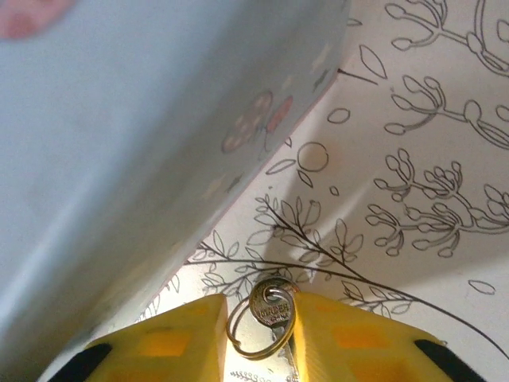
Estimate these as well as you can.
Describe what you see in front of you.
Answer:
Your yellow gripper fingers are at the bottom of the view, around a small metal key on a ring. Beneath is a white surface printed with dark line drawings of branches, leaves and buds. A large pale blue object with pinkish decorations fills the left side.
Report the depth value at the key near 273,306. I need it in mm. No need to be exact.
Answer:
97
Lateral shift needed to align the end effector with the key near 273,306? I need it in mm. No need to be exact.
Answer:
right: 4
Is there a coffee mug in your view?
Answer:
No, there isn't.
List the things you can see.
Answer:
Yellow gripper fingers, a key on a ring, a pale blue decorated object, a white plant-patterned surface
